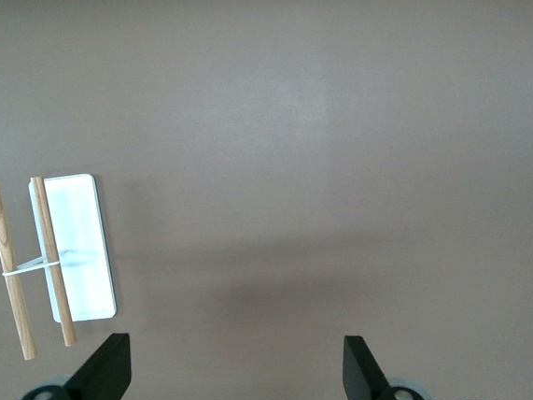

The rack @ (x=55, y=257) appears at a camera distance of 19 inches.
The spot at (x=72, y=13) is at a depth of 22 inches.
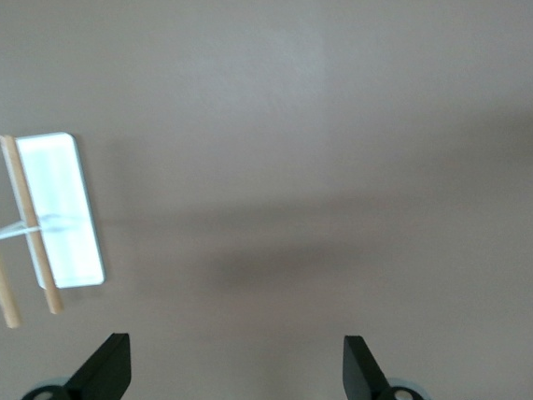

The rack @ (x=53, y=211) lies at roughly 22 inches from the camera.
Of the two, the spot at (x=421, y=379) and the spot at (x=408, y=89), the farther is the spot at (x=421, y=379).
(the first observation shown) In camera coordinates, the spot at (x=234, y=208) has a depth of 23 inches.
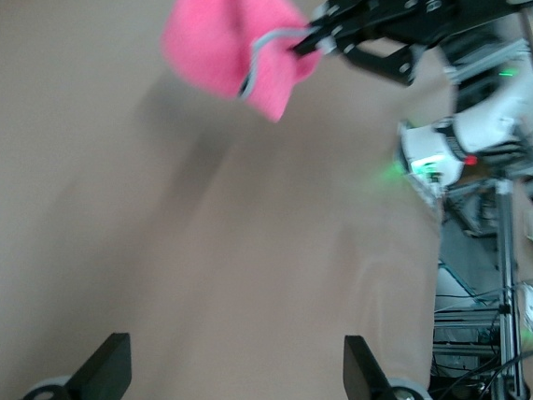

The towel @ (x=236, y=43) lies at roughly 15 inches from the camera.
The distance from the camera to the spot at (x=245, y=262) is 23 inches.
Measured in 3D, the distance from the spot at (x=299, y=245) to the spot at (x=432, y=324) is 19 inches.
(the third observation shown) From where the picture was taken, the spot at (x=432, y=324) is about 35 inches away.
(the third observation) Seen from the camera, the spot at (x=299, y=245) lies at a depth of 26 inches.
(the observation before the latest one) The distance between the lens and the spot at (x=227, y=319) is 23 inches.
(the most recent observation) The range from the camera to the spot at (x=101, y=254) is 17 inches.
